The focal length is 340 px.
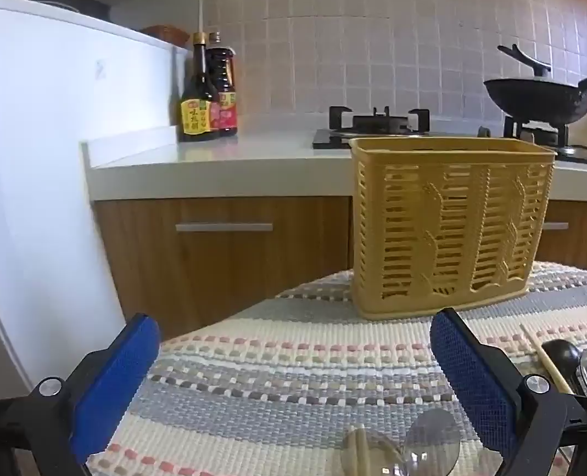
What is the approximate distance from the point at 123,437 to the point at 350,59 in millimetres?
1011

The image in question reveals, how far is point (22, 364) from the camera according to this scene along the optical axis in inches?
11.89

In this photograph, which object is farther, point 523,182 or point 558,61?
point 558,61

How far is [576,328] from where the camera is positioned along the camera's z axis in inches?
8.73

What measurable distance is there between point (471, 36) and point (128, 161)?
1020 millimetres

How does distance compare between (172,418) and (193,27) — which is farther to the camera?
(193,27)

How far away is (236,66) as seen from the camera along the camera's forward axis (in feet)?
3.024

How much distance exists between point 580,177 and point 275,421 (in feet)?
1.767

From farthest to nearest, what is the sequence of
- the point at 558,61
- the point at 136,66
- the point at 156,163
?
the point at 558,61, the point at 136,66, the point at 156,163

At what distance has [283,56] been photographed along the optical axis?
902 millimetres

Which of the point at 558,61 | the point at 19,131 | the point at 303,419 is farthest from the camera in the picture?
the point at 558,61

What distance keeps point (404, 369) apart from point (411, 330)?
0.155 ft

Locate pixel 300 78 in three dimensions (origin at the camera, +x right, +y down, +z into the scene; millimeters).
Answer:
(21, -472, 924)

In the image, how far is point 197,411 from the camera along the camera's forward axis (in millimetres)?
201

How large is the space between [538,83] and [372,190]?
2.030ft

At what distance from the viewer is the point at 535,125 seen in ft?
2.215

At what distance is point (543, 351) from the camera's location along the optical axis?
199mm

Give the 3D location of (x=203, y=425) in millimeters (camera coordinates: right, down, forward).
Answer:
(-58, 122, 190)

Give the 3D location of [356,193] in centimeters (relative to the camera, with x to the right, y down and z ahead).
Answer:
(5.2, -3.7, 27.7)

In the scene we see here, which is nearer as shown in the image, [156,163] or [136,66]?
[156,163]

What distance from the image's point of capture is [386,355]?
242 millimetres

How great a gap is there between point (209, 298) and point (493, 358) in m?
0.498

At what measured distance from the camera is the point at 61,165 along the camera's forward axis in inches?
15.46
